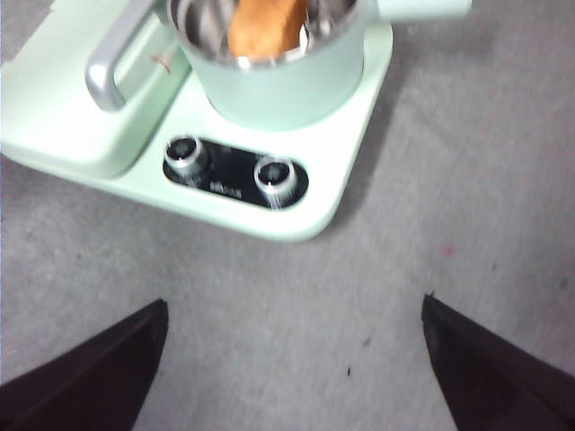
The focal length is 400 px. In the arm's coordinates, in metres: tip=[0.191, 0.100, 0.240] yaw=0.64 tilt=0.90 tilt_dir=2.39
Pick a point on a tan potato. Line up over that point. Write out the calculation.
Tan potato: at (264, 27)
Spot straight below the gripper: (354, 389)
Gap right in the image ≈ -0.041 m
Gap up in the image ≈ 0.239 m
Image right, in the arm's axes = (cos(yaw), sin(yaw)) = (cos(0.64), sin(0.64)) = (0.802, 0.597)
Image up, in the arm's axes = (-sin(yaw), cos(yaw)) = (-0.597, 0.802)
Move = gap right × image right + gap up × image up = -0.041 × (0.802, 0.597) + 0.239 × (-0.597, 0.802) = (-0.176, 0.167) m
Target = tip + move = (0.191, 0.100) + (-0.176, 0.167) = (0.015, 0.267) m
Length of the move = √((-0.176)² + 0.167²) = 0.243 m
Already lined up (within 0.02 m)? 0.243 ≥ 0.02, so no
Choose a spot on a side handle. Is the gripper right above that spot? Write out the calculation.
Side handle: at (104, 58)
Spot straight below the gripper: (354, 389)
Gap right in the image ≈ -0.175 m
Gap up in the image ≈ 0.235 m
Image right, in the arm's axes = (cos(yaw), sin(yaw)) = (cos(0.64), sin(0.64)) = (0.802, 0.597)
Image up, in the arm's axes = (-sin(yaw), cos(yaw)) = (-0.597, 0.802)
Move = gap right × image right + gap up × image up = -0.175 × (0.802, 0.597) + 0.235 × (-0.597, 0.802) = (-0.281, 0.084) m
Target = tip + move = (0.191, 0.100) + (-0.281, 0.084) = (-0.090, 0.184) m
Length of the move = √((-0.281)² + 0.084²) = 0.293 m
Lined up (within 0.02 m)? 0.293 ≥ 0.02, so no
